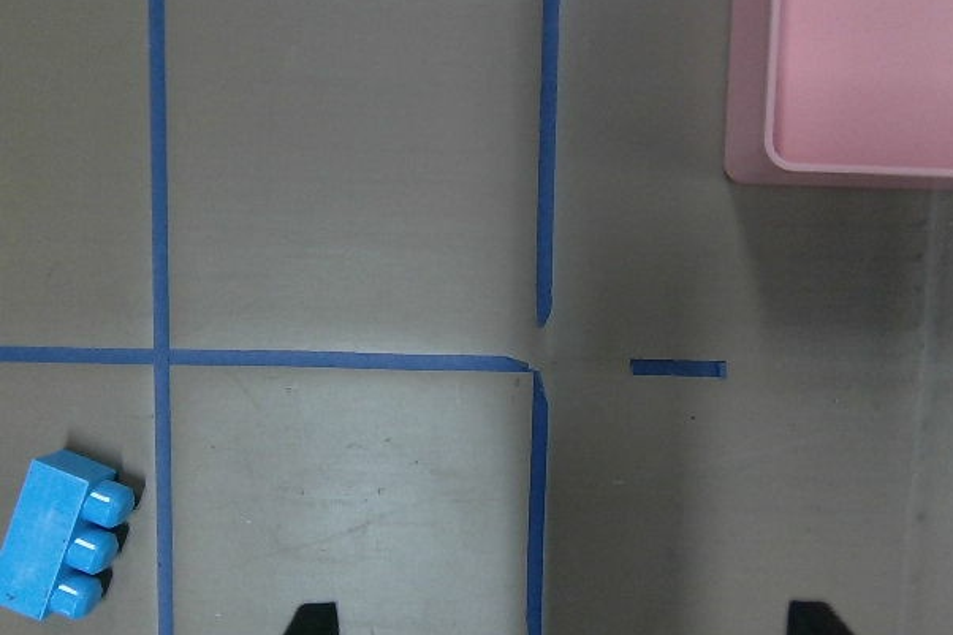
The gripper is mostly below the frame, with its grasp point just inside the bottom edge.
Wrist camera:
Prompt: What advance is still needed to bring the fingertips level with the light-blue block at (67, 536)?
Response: Approx. 27.4 centimetres

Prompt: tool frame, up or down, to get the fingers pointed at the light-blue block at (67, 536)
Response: Down

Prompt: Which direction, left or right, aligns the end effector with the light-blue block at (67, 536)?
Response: Left

